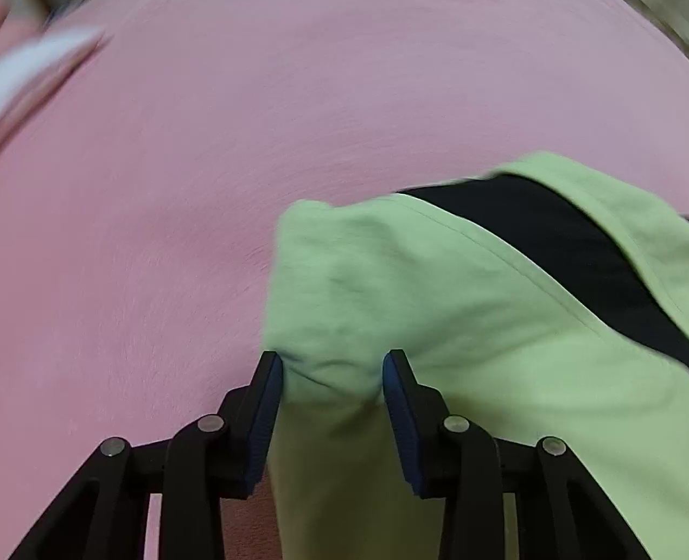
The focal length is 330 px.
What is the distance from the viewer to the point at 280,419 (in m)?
0.12

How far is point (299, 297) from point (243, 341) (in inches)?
1.40

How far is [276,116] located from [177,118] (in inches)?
3.17

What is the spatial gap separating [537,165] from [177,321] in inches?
7.80

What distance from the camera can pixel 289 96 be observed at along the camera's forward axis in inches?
7.60

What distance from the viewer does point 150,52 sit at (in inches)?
10.18

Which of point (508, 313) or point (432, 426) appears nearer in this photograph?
point (432, 426)

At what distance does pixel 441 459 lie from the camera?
0.230ft

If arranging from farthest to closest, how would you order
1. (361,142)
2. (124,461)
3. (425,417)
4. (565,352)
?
1. (361,142)
2. (565,352)
3. (425,417)
4. (124,461)

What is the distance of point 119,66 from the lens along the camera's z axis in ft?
0.85

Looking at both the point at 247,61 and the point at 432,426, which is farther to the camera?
the point at 247,61

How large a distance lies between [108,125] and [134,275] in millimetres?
169

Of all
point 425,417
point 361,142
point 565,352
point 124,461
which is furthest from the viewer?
point 361,142

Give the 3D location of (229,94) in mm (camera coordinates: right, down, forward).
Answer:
(-80, -132, 202)

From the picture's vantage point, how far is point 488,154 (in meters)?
0.16

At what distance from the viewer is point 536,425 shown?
0.347 feet

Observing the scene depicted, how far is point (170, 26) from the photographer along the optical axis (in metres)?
0.28

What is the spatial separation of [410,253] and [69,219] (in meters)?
0.23

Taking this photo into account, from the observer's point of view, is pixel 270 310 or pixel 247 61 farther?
pixel 247 61

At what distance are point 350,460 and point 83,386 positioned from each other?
147mm

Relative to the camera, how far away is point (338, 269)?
13.1cm

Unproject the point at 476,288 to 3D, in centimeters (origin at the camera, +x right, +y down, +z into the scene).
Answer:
(5.0, 0.3, 12.1)

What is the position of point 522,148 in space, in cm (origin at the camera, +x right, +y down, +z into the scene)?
(10.2, -7.4, 16.1)
